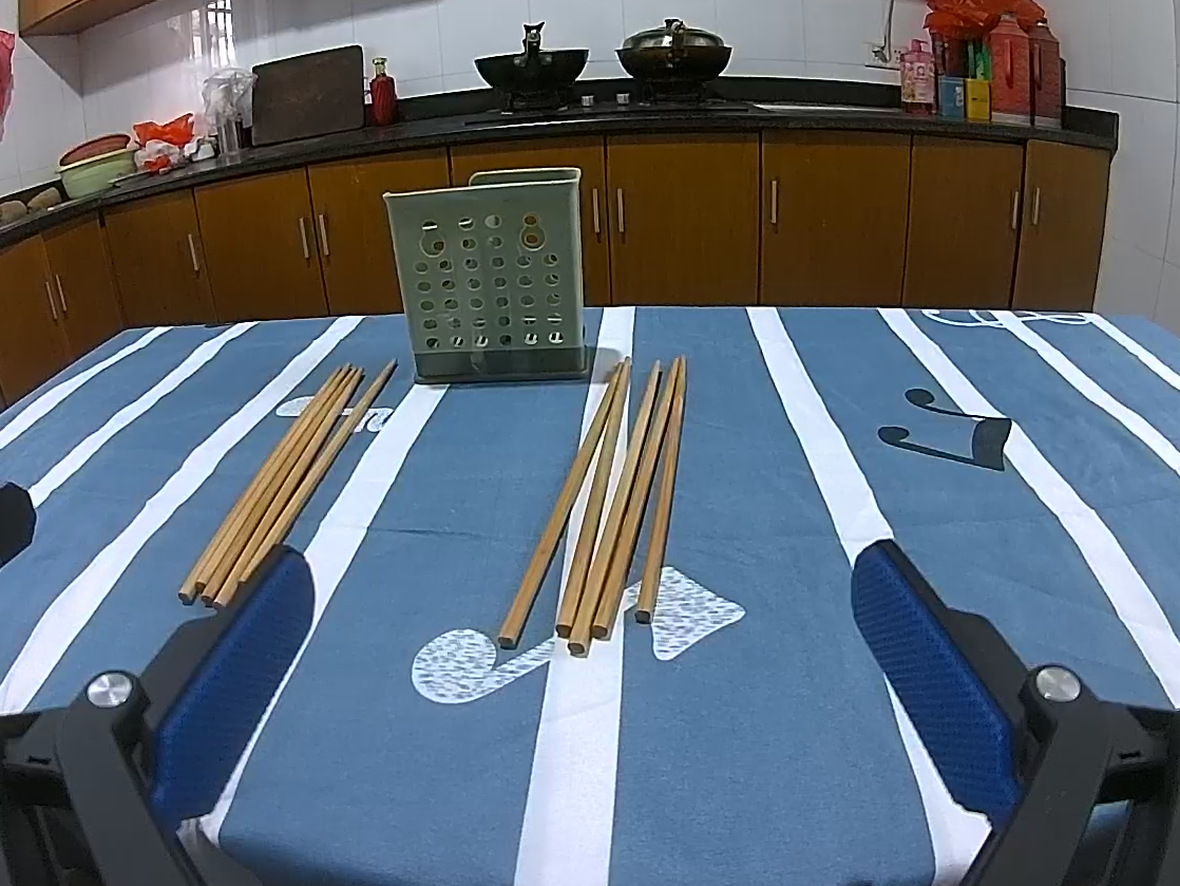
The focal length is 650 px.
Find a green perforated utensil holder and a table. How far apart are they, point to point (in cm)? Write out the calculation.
Green perforated utensil holder: at (495, 275), depth ≈ 43.9 cm
Table: at (1065, 528), depth ≈ 26.7 cm
Offset in the image plane ≈ 34.9 cm
Depth offset = 43.9 - 26.7 = 17.2 cm
Distance = √(offset in the image plane² + depth offset²) = √(34.9² + 17.2²) = 38.9 cm
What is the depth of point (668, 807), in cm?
17.2
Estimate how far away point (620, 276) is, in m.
1.620
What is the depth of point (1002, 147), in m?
1.438
